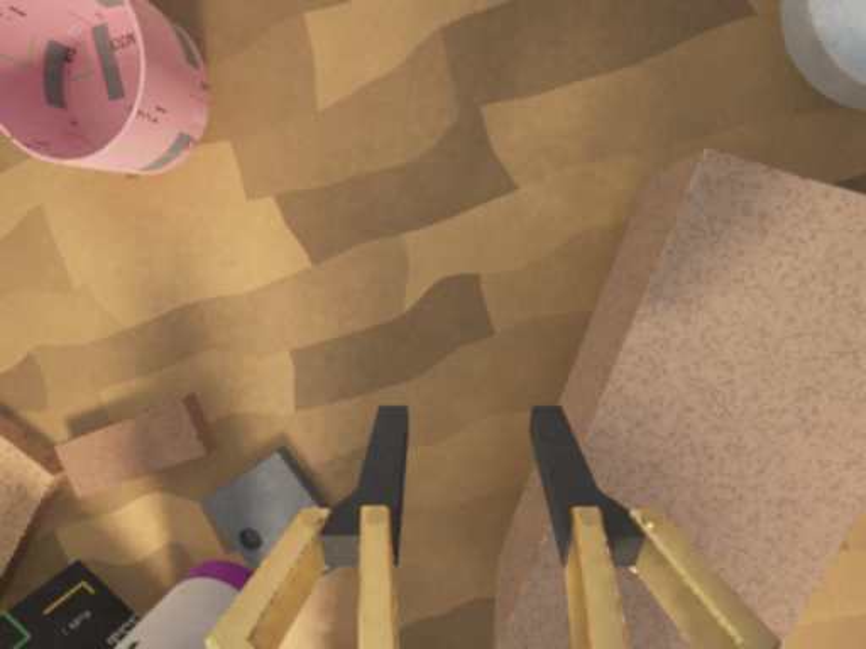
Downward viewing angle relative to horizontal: 77°
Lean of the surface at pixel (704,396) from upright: 90°
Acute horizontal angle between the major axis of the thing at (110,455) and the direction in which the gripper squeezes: 21°
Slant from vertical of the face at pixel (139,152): 3°
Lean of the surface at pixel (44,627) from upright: 0°
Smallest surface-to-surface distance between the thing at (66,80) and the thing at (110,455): 11.6 centimeters
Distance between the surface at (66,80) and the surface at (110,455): 19.8 centimeters
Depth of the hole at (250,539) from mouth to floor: 0.6 centimeters
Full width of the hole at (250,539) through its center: 1.4 centimeters
